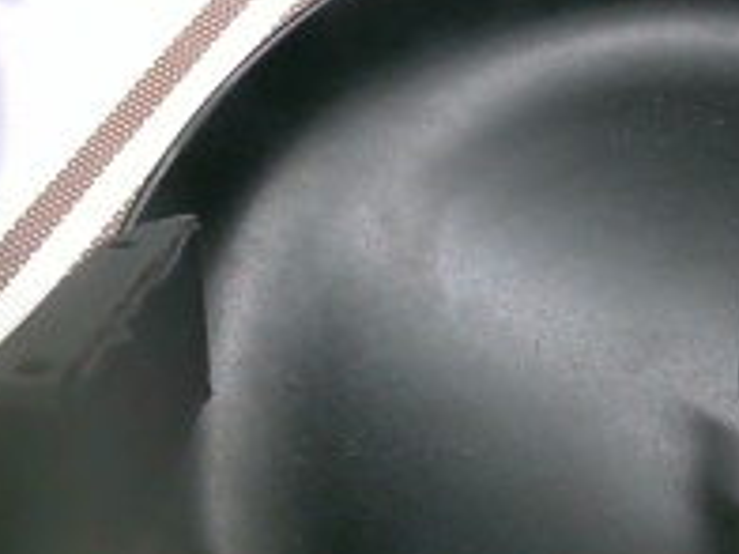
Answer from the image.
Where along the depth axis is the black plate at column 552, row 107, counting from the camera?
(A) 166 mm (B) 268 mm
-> (A)
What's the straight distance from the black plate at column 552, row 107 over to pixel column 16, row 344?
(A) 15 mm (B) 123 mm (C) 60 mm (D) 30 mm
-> (B)
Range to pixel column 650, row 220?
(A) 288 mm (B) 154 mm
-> (B)
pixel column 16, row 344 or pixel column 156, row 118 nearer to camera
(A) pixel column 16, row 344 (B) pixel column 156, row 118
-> (A)
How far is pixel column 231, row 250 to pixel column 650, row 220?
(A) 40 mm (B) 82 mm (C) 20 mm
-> (B)
